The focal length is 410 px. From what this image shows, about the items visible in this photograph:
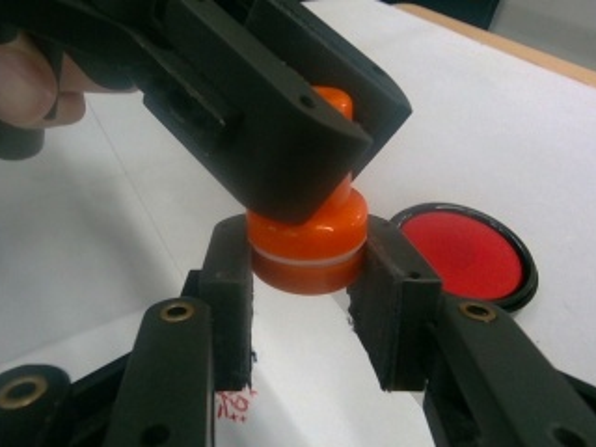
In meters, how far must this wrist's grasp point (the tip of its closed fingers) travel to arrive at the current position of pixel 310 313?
0.072

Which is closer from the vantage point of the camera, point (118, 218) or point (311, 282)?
point (311, 282)

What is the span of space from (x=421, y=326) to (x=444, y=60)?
1.256 ft

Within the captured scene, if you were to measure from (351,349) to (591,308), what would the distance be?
0.376 feet

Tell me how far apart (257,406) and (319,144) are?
11.5 cm

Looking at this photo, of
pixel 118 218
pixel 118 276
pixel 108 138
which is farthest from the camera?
pixel 108 138

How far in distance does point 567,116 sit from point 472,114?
2.92 inches

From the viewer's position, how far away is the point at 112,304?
0.561ft

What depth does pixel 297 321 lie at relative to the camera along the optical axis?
174mm

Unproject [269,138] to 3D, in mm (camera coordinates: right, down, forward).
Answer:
(-5, -14, 65)

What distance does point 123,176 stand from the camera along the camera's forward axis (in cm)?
23.4

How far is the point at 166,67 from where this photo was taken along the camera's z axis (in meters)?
0.082

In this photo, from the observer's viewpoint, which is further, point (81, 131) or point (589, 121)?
point (589, 121)

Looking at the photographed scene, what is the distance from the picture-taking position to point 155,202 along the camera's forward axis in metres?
0.220

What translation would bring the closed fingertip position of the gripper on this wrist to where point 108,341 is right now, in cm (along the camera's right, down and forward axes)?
(-7.6, 4.2, 4.6)

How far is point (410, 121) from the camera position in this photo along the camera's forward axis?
0.999ft

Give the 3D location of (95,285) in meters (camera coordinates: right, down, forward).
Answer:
(-0.092, 0.028, 0.177)

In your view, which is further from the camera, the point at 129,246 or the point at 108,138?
the point at 108,138

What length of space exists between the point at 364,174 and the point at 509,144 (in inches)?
4.49

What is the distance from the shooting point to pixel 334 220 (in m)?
0.078

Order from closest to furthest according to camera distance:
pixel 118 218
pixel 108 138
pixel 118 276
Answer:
1. pixel 118 276
2. pixel 118 218
3. pixel 108 138

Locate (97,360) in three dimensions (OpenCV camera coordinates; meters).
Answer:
(-0.078, 0.054, 0.152)

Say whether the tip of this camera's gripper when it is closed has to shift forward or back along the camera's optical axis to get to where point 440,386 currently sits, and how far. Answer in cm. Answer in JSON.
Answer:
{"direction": "back", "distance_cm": 4.0}

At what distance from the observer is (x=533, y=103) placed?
1.118ft

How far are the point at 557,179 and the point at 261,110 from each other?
0.855 ft

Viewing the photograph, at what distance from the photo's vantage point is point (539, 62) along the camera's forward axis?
429 mm

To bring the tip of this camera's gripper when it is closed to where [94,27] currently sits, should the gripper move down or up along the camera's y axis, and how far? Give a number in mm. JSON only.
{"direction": "up", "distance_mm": 49}
